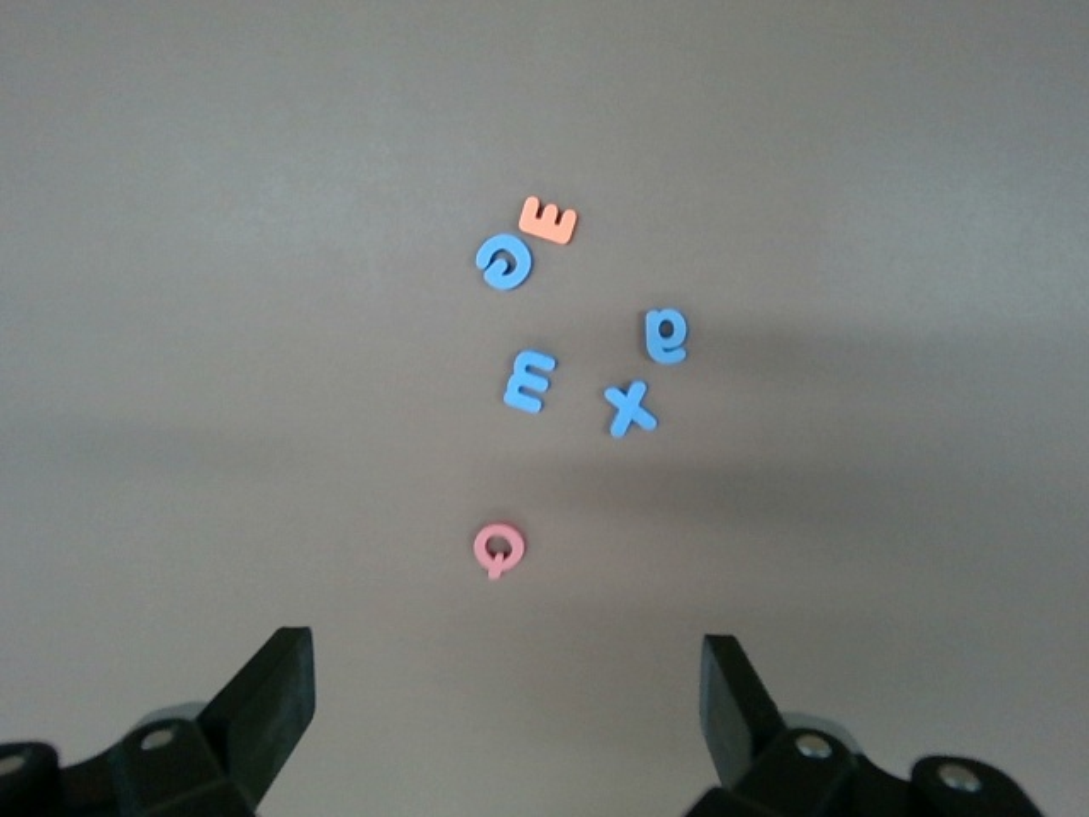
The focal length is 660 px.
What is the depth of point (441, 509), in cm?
43.9
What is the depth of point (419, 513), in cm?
43.9
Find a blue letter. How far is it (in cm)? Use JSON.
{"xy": [501, 276], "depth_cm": 40.0}
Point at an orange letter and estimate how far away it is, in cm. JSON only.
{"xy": [553, 225], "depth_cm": 39.3}
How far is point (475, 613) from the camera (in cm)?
45.4
